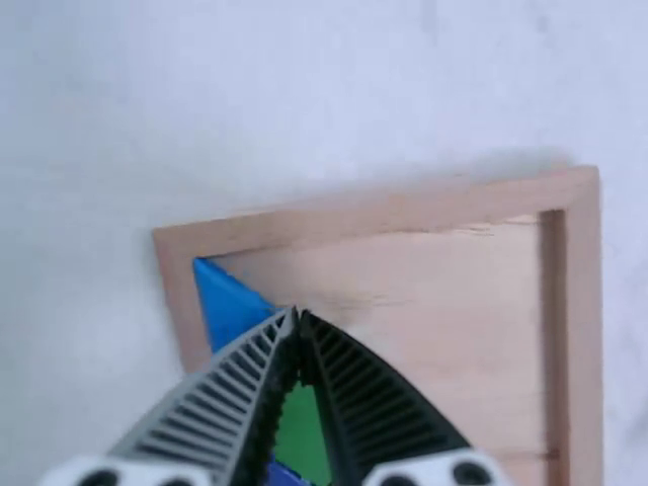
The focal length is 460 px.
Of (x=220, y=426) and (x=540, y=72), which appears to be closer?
(x=220, y=426)

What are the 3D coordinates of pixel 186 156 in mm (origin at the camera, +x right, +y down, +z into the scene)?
(-38, -24, 126)

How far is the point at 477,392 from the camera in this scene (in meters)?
0.138

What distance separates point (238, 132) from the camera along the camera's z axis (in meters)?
0.124

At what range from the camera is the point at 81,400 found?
0.145m

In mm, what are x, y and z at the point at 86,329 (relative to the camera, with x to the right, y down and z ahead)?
(-72, 26, 139)

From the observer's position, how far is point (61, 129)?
0.412 ft

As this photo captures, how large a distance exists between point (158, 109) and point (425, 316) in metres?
0.094

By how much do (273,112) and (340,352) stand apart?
65 mm

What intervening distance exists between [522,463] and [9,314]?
6.44 inches

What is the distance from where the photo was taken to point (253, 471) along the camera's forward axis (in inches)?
3.20

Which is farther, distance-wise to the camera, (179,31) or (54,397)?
(54,397)

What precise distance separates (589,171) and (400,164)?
0.049m

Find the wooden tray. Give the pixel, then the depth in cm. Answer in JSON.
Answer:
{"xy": [375, 208], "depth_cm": 12.6}

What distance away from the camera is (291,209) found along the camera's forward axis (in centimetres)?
12.5

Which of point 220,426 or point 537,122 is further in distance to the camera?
point 537,122

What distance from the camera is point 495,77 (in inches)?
4.67

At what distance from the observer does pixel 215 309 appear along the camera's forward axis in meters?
0.130
